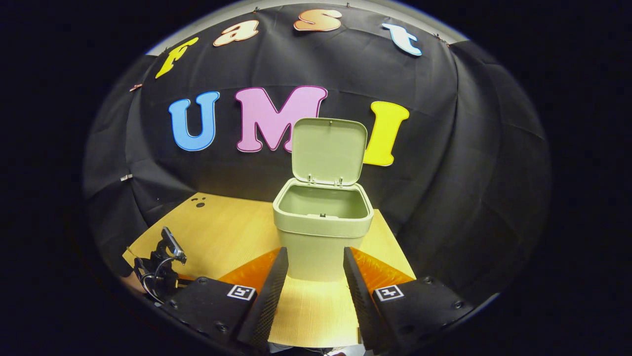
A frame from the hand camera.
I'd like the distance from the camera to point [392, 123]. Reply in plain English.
Estimated at 52 cm.
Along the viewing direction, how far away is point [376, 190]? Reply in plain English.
Maybe 70 cm.
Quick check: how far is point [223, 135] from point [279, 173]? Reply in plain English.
Best guess: 32 cm.
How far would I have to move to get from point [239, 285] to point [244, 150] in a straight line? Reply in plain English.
Just about 62 cm.
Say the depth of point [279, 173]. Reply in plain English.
Depth: 67 cm.
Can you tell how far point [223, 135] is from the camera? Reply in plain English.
Maybe 56 cm.
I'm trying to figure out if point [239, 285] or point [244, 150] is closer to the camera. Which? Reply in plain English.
Point [239, 285] is closest.
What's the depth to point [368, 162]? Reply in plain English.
Depth: 62 cm.
